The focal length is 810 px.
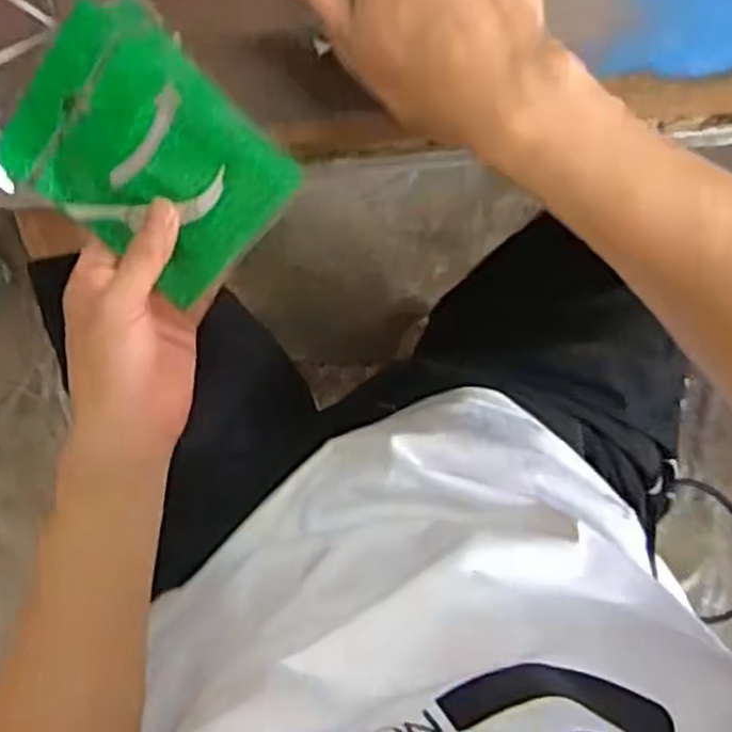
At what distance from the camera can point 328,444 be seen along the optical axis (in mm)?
550

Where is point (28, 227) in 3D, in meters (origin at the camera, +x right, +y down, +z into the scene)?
(-0.216, -0.089, 0.497)

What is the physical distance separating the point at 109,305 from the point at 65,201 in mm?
67

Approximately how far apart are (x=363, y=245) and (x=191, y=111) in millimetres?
818

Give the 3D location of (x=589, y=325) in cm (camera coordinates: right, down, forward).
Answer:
(16.9, -3.0, 65.1)

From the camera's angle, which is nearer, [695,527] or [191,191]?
[191,191]

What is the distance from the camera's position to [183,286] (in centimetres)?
42.8

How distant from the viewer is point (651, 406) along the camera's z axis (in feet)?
2.083

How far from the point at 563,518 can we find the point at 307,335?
85.0 cm

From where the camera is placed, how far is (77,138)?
1.326 feet

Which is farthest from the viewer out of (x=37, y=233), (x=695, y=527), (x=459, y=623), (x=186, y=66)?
(x=695, y=527)

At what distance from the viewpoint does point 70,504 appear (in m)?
0.407

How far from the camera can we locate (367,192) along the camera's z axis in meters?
1.153

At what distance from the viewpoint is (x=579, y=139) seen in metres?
0.353

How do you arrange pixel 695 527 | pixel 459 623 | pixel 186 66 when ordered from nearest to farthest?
1. pixel 186 66
2. pixel 459 623
3. pixel 695 527

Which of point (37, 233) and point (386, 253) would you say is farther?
point (386, 253)

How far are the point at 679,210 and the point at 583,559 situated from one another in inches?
8.95

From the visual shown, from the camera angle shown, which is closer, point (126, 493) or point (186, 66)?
point (186, 66)

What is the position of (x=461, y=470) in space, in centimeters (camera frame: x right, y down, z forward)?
(5.9, 6.6, 52.0)

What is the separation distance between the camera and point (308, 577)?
0.474 m

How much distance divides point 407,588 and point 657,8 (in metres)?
0.326

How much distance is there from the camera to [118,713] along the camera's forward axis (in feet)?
1.427

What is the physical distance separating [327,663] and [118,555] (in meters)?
0.127
